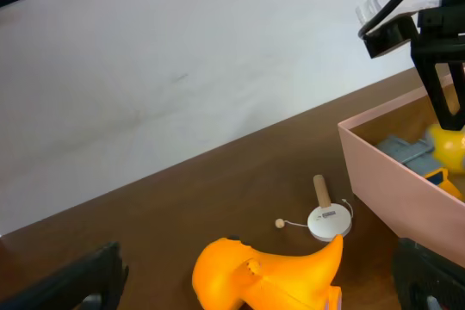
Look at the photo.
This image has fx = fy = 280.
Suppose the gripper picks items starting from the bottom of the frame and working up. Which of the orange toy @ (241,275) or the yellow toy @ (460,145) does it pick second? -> the yellow toy
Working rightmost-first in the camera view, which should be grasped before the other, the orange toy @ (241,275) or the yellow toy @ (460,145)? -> the yellow toy
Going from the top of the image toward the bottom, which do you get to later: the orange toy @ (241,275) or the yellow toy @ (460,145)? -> the orange toy
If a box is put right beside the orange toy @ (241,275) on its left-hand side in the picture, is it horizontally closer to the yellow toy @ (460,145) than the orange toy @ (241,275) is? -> no
